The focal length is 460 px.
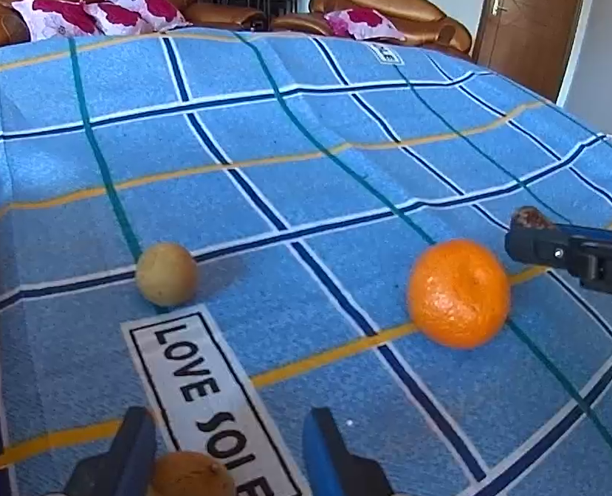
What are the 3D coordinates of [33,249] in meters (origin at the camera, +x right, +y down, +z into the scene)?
(-0.135, -0.002, 0.197)

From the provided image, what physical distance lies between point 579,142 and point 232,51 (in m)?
0.34

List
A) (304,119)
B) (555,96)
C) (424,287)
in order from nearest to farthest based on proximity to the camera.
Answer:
(424,287), (304,119), (555,96)

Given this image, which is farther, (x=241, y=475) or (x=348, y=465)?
(x=241, y=475)

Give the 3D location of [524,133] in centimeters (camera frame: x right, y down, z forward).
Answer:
(22.4, -12.0, 41.1)

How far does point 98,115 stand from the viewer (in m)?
0.29

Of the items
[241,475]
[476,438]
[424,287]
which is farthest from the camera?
[424,287]

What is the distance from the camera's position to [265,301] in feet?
0.65

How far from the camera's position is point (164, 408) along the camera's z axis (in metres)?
0.14

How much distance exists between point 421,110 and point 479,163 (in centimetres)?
8.3

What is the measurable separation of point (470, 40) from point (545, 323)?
3.87m

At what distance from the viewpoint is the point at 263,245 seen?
229 mm

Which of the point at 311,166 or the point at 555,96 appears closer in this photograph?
the point at 311,166

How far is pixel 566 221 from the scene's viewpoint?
321 millimetres

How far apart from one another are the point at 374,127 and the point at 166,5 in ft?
9.35

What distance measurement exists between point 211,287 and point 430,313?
96 millimetres

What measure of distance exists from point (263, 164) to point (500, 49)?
421.1 centimetres

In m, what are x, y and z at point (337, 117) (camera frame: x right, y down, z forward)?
(0.029, -0.110, 0.371)

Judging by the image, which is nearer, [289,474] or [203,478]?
[203,478]

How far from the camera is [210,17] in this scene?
9.730 ft

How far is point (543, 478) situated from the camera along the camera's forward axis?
5.69 inches

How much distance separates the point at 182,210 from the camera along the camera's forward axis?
0.797ft

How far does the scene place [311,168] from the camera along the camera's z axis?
304 millimetres
